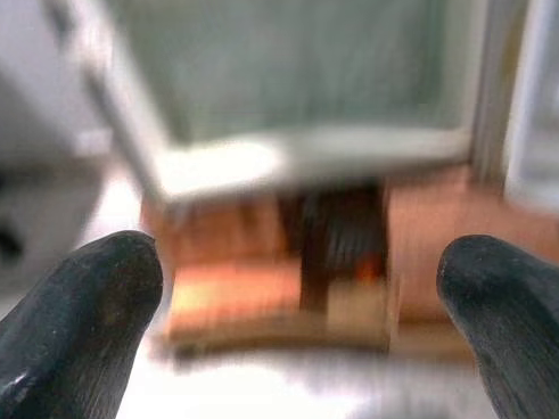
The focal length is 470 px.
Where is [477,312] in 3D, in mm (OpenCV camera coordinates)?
(37, 19, 87)

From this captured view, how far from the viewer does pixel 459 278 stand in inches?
3.62

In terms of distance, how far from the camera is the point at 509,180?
42.1 cm

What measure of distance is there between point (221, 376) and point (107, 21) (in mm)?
480

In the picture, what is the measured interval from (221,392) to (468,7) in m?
0.557

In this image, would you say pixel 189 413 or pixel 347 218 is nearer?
pixel 189 413

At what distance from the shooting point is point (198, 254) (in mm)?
697

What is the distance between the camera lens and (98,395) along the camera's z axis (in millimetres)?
72

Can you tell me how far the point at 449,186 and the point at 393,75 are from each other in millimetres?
156

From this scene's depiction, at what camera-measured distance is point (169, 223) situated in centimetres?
65.4

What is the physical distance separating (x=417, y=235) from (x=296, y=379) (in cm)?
26.3

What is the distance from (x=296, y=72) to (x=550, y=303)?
550 millimetres

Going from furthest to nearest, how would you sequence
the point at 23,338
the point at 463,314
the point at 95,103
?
1. the point at 95,103
2. the point at 463,314
3. the point at 23,338

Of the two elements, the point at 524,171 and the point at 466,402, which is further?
the point at 466,402

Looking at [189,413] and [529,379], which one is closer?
[529,379]

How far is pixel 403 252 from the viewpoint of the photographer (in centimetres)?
53.0

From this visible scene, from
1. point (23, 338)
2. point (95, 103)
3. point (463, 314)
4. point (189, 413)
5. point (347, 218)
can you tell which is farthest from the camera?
point (347, 218)

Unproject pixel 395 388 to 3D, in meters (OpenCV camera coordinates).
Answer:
(0.151, 0.234, 0.598)

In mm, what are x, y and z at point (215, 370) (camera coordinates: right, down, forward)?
(-94, 234, 665)

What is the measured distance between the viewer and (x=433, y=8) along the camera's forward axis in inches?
21.25

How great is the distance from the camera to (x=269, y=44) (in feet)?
1.832

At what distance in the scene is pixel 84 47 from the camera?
47.1 centimetres
